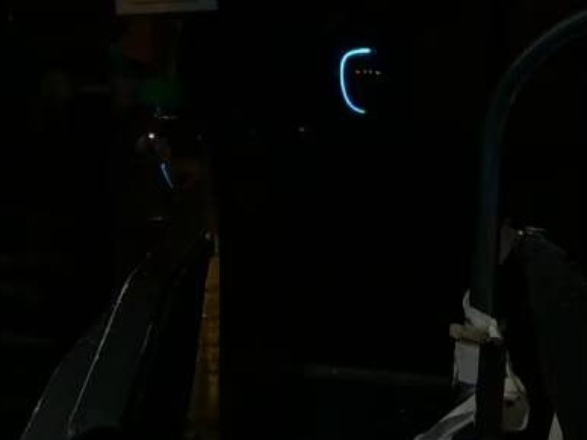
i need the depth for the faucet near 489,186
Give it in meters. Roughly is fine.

0.35

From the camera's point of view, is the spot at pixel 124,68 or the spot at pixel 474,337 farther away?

spot at pixel 124,68

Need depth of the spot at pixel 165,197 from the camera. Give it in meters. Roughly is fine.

0.41

